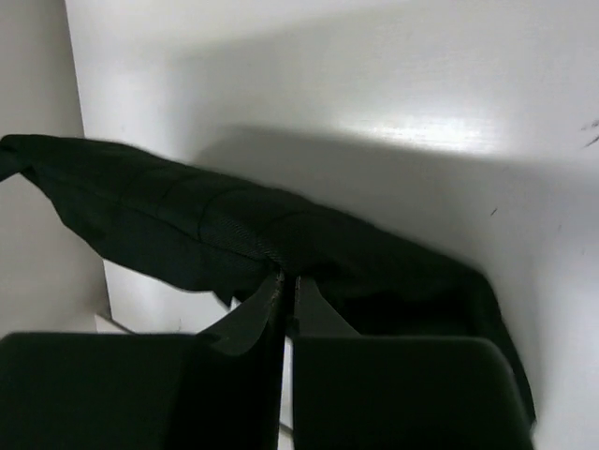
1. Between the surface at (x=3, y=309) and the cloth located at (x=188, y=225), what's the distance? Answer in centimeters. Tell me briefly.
approx 76.0 cm
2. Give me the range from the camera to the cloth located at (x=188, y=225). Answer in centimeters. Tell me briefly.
I'd estimate 19.6 cm.
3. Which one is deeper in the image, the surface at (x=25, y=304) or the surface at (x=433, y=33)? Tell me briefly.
Looks like the surface at (x=25, y=304).
